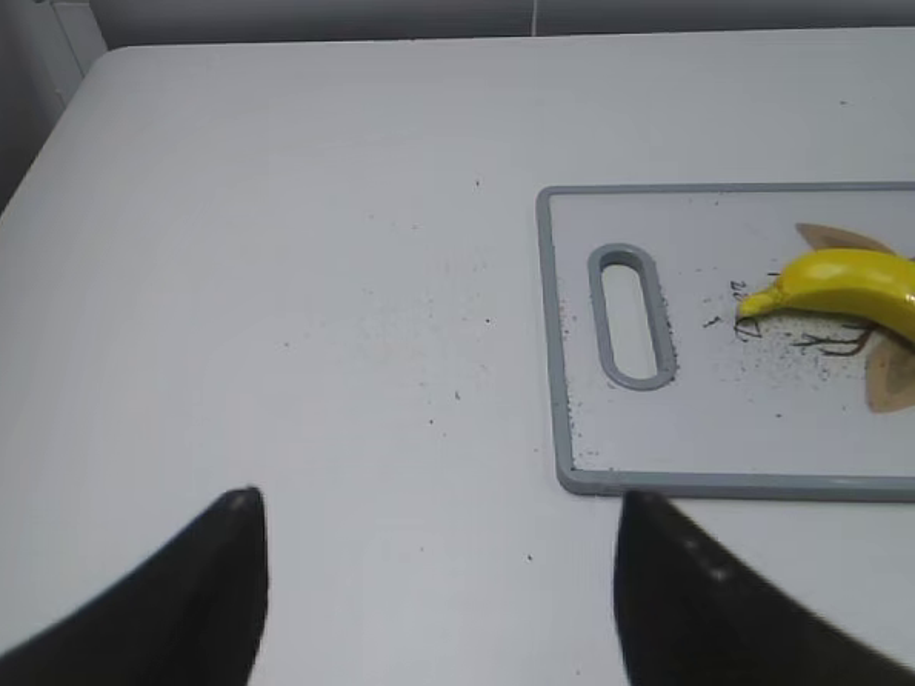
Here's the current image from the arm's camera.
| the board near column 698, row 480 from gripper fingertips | 27.7 centimetres |
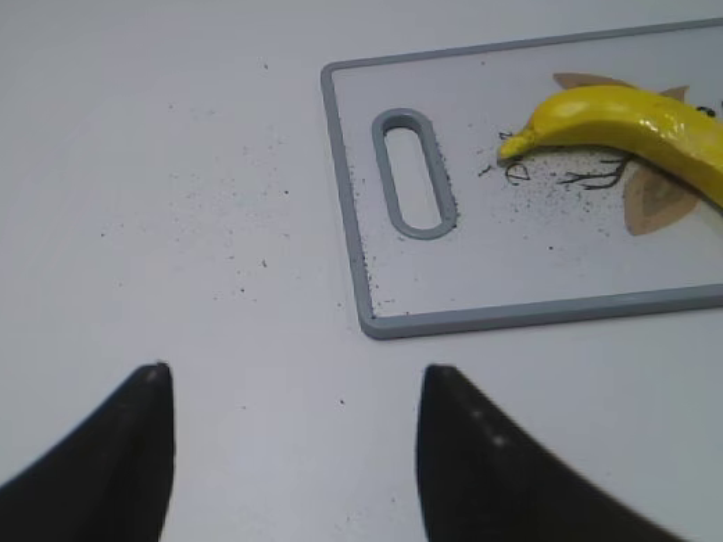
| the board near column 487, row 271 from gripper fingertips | 28.4 centimetres |
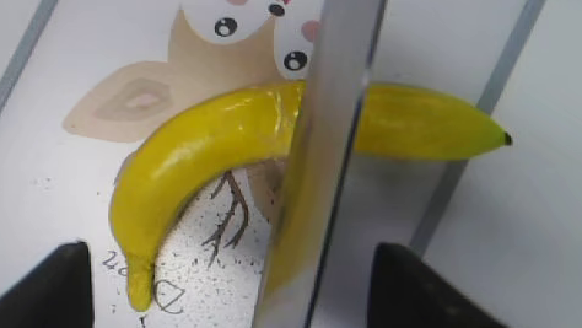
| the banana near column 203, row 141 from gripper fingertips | 14.7 centimetres |
